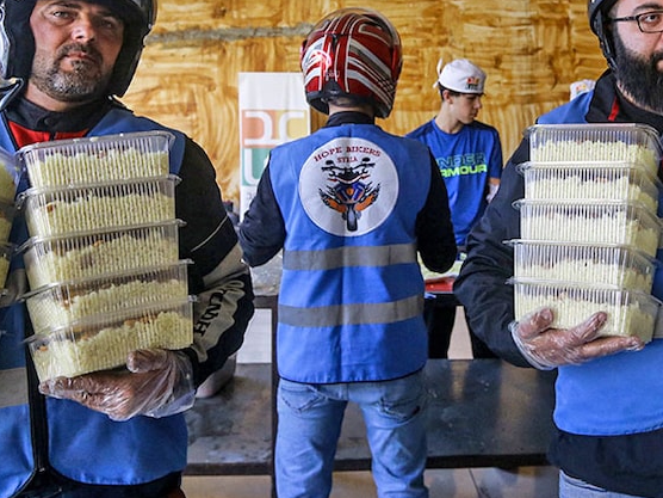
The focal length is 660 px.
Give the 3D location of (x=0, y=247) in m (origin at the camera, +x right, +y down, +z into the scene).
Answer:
(-0.48, 0.00, 0.94)

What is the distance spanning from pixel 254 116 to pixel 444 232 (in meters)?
5.51

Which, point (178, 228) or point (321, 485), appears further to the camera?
point (321, 485)

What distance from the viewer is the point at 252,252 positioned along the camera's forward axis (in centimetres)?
194

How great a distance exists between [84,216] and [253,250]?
3.31ft

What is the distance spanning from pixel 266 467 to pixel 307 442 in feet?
1.21

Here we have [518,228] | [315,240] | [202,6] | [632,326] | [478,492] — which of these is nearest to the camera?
[632,326]

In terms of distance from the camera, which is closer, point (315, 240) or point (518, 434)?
point (315, 240)

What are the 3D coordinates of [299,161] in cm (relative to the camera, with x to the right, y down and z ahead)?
(-9, -23, 177)

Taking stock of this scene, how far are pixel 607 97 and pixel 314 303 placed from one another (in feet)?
2.83

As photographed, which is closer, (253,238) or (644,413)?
(644,413)

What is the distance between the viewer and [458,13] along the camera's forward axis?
7149 mm

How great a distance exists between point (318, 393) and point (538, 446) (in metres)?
0.84

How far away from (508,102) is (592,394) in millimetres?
6499

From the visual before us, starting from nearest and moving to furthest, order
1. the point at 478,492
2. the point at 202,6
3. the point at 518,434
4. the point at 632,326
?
the point at 632,326
the point at 518,434
the point at 478,492
the point at 202,6

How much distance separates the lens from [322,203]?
1.75 metres

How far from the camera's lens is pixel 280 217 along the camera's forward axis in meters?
1.84

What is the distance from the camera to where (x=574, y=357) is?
3.52ft

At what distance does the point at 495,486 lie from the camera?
2.78 metres

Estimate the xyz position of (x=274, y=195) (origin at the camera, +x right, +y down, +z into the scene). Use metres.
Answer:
(-0.16, -0.15, 1.82)

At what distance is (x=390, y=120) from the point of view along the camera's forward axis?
7209 mm

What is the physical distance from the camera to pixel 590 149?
1055 mm

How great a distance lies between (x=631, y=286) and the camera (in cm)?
104
